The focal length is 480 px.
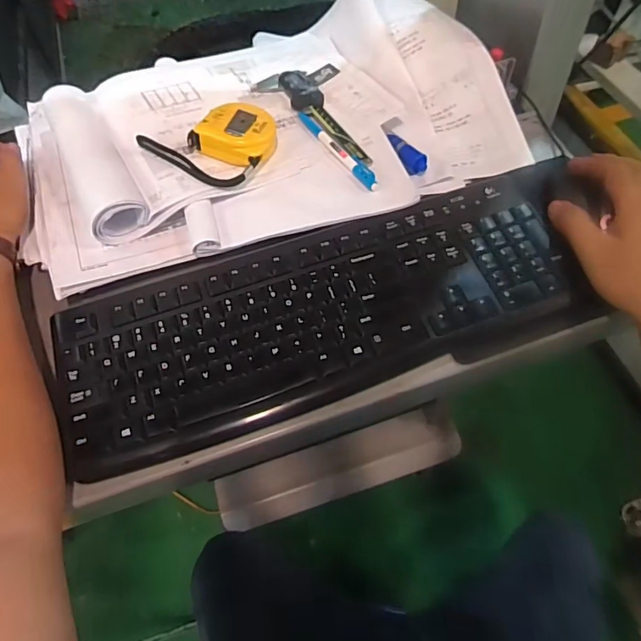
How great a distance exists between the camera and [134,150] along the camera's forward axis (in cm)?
46.8

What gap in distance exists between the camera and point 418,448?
52.08 inches

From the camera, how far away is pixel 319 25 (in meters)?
0.607

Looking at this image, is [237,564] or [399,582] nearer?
[237,564]

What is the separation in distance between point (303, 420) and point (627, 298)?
0.276 metres

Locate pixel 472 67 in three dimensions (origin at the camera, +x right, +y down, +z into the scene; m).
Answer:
(0.167, -0.278, 0.523)

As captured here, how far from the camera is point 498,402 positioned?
4.244ft

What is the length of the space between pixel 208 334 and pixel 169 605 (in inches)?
48.38

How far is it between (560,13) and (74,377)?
1.954 ft

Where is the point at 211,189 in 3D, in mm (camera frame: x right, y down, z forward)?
(-102, -122, 447)

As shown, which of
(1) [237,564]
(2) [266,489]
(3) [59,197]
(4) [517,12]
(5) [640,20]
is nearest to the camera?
(3) [59,197]

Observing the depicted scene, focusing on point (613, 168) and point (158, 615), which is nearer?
point (613, 168)

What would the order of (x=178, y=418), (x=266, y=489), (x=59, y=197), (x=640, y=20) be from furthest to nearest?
1. (x=640, y=20)
2. (x=266, y=489)
3. (x=59, y=197)
4. (x=178, y=418)

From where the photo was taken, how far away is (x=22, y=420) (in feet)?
1.128

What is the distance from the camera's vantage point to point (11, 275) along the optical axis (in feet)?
1.363

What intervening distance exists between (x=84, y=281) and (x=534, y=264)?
1.282 feet

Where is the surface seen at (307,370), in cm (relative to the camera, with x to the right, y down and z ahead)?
(-1.0, 4.0, 37.8)

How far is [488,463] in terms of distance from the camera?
1.302 m

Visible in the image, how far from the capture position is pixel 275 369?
37.9 centimetres

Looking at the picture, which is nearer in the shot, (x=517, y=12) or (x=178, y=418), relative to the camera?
(x=178, y=418)

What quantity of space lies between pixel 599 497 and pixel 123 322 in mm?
1177

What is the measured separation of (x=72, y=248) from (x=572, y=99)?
132.4 centimetres

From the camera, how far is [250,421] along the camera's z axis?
1.222 ft
